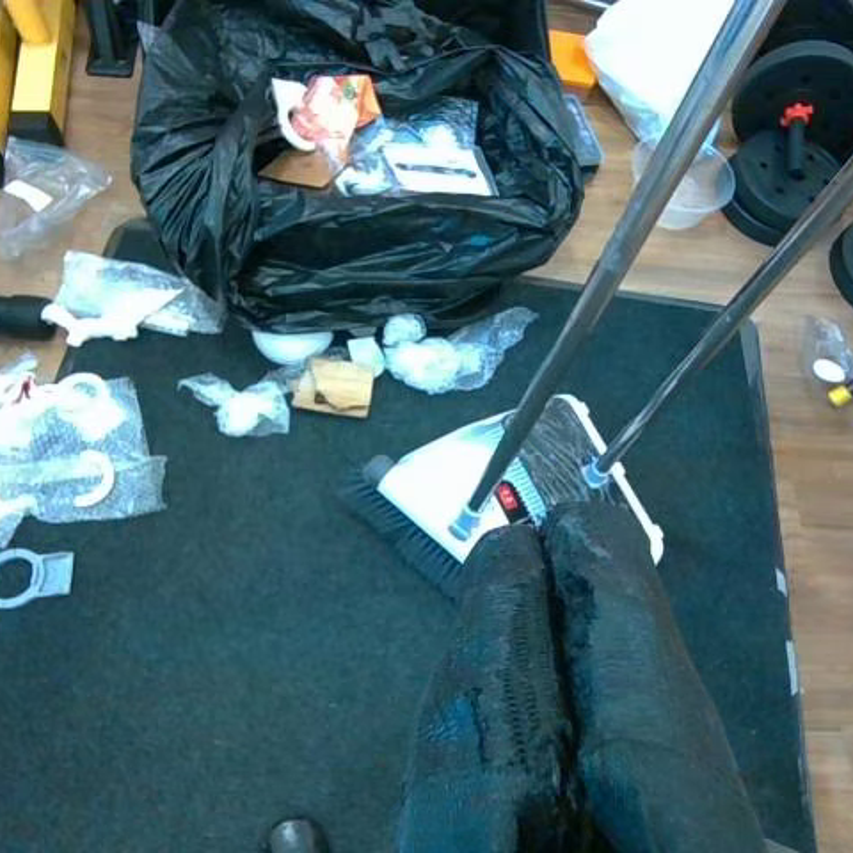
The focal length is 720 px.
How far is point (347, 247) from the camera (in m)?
0.838
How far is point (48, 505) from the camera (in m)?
0.782
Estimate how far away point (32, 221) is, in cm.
90.4
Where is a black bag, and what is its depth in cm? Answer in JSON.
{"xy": [299, 258], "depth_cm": 83.5}
